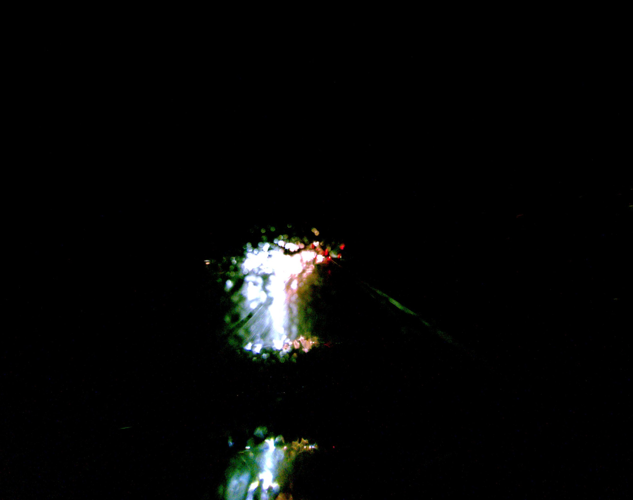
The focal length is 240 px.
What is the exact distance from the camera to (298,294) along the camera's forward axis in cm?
821

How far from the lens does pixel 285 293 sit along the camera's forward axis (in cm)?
847

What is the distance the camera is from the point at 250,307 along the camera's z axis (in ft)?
21.5

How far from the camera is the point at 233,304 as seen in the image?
6.81 metres

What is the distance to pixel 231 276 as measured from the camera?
564 inches

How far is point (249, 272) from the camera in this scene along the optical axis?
51.1 ft

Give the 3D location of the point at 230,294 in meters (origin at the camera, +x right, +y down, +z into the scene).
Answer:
(-3.17, 1.58, 8.27)

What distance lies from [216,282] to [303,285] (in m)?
4.33

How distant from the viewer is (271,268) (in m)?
15.8

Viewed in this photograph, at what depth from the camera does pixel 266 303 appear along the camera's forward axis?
6.86 meters

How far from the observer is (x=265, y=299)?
7038mm

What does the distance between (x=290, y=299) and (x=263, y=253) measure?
892cm

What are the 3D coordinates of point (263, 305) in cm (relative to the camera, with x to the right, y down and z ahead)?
(-158, 156, 656)

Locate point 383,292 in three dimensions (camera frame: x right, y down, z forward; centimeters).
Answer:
(212, 148, 806)
